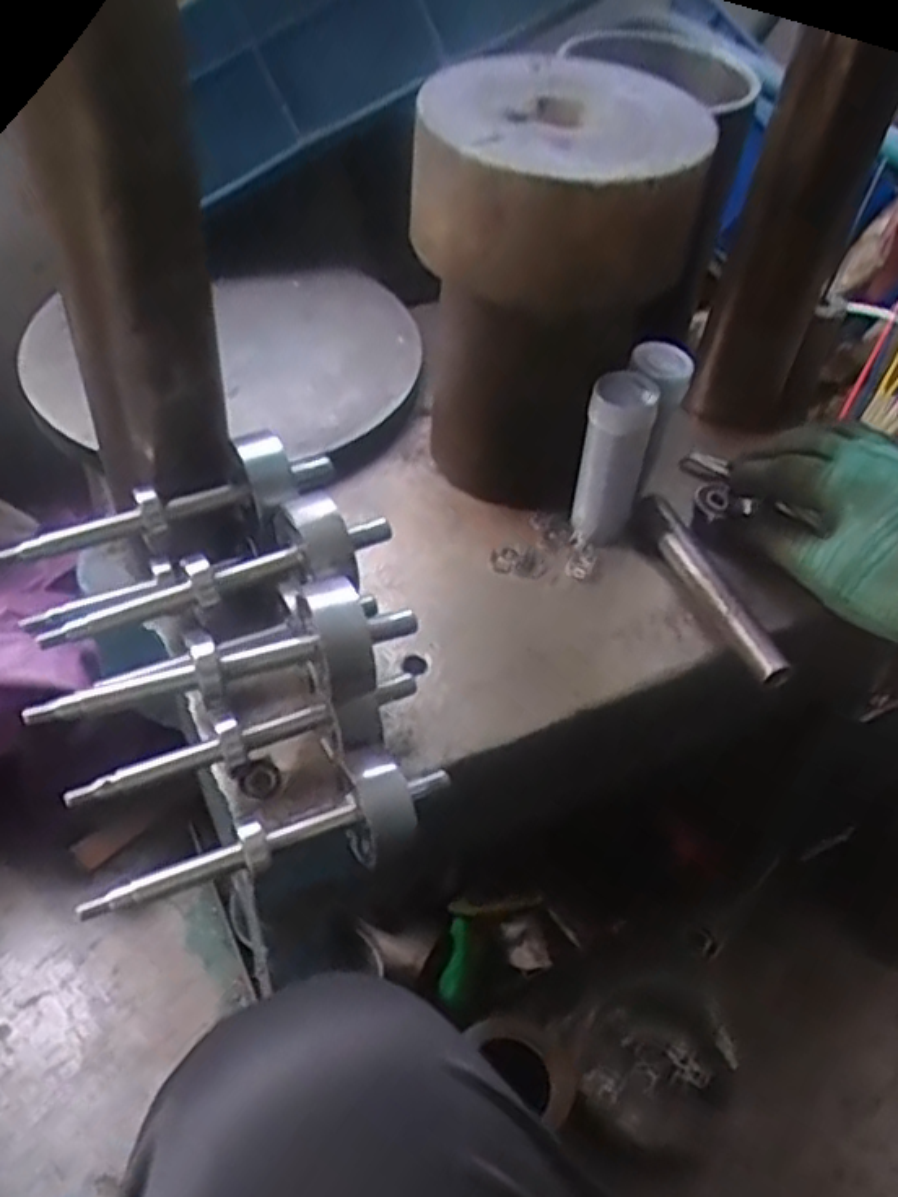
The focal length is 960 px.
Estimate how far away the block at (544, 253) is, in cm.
55.1
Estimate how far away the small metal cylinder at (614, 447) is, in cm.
56.1
